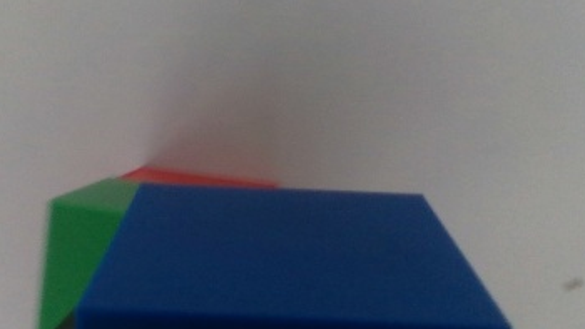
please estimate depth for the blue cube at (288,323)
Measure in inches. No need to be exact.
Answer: 4
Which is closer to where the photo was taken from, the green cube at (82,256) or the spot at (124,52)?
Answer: green cube at (82,256)
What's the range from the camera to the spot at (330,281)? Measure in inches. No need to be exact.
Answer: 4
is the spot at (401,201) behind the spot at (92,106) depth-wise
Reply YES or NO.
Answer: NO.
